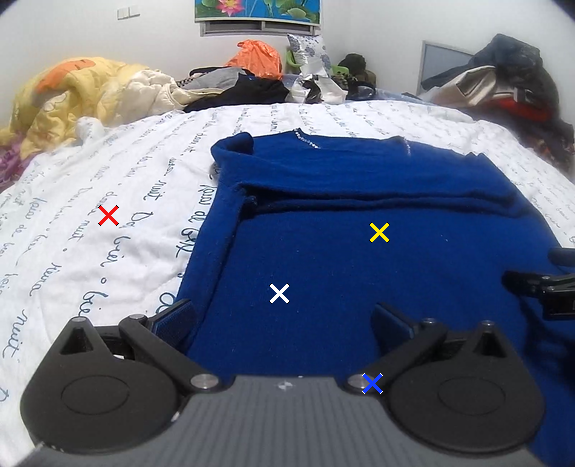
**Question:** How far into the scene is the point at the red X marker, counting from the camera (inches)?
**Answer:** About 9.2in.

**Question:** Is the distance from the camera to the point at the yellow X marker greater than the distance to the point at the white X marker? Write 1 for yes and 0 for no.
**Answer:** 1

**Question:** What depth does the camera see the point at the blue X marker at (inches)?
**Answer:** About 2.3in.

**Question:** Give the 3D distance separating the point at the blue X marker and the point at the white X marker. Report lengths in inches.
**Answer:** About 4.1in.

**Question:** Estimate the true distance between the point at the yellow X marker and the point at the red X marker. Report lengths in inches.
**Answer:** About 10.1in.

